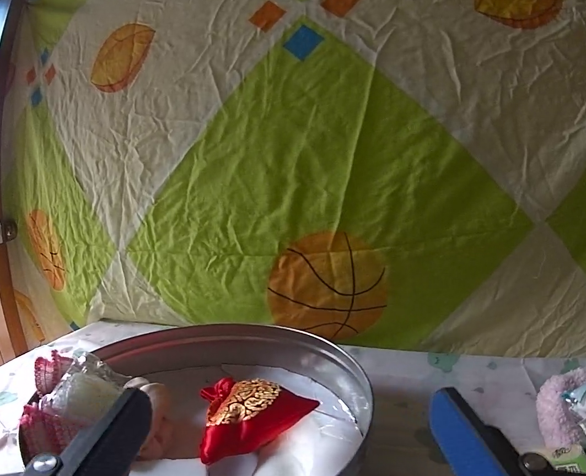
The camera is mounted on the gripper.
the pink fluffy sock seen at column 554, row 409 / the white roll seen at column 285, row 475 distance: 8.3 inches.
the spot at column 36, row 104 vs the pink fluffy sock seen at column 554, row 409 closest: The pink fluffy sock seen at column 554, row 409.
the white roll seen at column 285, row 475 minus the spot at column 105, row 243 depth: -12.9 inches.
